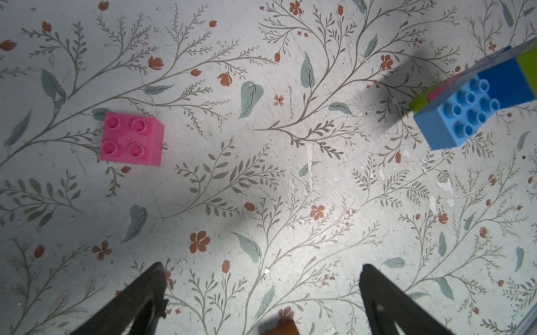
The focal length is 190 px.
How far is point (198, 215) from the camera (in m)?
0.153
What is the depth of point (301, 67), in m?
0.178
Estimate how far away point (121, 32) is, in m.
0.149
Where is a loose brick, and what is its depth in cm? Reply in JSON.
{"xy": [132, 139], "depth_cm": 13.0}
